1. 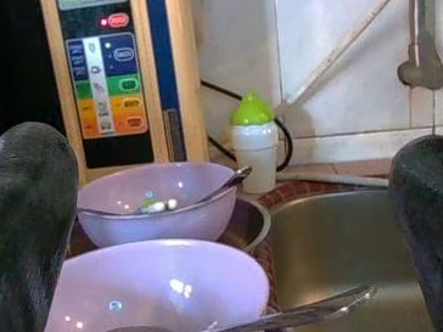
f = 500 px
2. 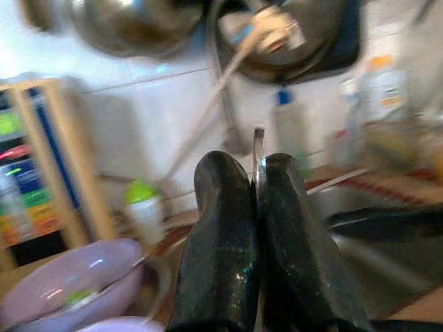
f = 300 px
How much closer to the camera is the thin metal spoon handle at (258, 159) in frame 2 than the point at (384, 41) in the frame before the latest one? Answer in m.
0.526 metres

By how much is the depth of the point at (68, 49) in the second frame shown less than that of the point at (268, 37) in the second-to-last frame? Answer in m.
0.112 metres

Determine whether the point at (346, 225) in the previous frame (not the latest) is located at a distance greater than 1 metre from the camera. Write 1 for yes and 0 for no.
0

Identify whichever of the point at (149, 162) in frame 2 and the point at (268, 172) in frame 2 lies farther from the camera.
the point at (149, 162) in frame 2

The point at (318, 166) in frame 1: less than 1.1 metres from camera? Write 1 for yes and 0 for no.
1

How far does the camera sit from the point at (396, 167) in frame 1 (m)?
0.105 metres

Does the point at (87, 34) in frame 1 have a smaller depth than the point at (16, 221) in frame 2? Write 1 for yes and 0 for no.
0

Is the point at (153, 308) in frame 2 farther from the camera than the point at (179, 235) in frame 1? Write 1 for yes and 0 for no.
0

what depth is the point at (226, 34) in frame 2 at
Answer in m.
0.543 metres

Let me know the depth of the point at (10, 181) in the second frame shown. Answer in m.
0.364 metres

